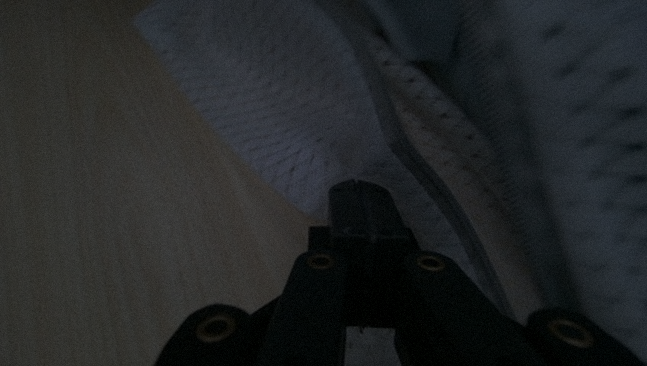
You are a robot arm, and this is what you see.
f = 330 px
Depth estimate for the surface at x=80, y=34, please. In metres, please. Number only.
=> 0.156
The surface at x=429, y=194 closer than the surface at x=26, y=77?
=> yep
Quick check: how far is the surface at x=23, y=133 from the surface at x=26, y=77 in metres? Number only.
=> 0.030
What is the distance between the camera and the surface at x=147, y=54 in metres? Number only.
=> 0.150
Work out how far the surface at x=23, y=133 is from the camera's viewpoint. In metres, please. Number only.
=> 0.137
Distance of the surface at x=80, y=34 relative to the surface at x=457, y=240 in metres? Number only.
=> 0.187
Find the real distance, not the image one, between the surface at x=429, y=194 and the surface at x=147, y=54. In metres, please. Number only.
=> 0.137
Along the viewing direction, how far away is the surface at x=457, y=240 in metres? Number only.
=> 0.099
